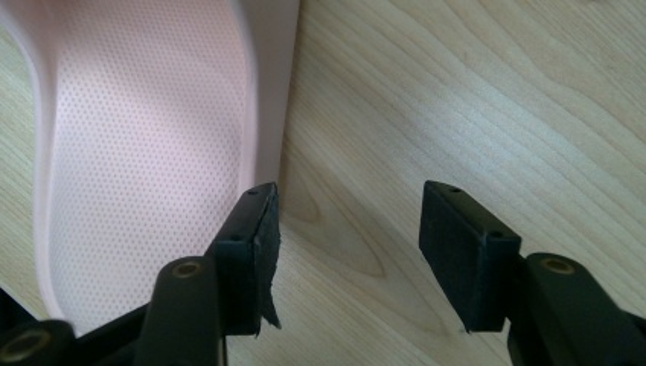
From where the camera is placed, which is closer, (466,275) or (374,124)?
(466,275)

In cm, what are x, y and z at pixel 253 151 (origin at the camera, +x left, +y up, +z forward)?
(2.6, 1.2, 12.4)

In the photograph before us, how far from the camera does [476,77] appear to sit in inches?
6.09

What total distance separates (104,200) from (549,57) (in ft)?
0.662

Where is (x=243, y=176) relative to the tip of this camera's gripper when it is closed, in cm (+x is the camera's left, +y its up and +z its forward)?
(3.9, 0.9, 1.3)

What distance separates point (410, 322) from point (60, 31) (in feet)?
0.606

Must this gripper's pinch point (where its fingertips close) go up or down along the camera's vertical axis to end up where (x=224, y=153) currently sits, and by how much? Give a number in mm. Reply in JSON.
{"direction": "up", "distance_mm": 18}

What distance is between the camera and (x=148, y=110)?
0.405ft

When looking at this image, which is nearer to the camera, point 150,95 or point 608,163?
point 150,95

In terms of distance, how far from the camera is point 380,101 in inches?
6.05

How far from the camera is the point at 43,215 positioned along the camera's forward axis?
0.122 m

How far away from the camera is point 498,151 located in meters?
0.154

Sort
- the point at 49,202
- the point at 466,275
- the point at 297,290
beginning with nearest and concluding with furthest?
the point at 466,275, the point at 49,202, the point at 297,290

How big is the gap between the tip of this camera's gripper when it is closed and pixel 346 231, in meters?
0.043

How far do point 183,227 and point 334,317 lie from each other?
7.8 centimetres

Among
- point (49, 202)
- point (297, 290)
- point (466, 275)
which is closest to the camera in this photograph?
point (466, 275)

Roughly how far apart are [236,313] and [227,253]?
0.045 feet

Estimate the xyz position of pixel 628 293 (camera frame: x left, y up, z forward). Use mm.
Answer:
(-143, -52, 154)

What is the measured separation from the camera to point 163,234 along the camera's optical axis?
0.398 feet

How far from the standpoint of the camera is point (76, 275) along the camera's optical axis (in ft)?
0.397

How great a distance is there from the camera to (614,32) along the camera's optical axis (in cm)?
15.6

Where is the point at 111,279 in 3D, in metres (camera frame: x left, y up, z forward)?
(0.077, -0.036, 0.120)

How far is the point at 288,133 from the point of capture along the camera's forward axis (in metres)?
0.153

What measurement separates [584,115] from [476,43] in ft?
0.201

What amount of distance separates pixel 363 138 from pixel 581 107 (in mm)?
104

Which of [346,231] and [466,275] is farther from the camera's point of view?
[346,231]

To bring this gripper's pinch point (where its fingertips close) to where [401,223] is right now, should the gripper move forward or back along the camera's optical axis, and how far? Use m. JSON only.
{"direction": "forward", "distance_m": 0.040}
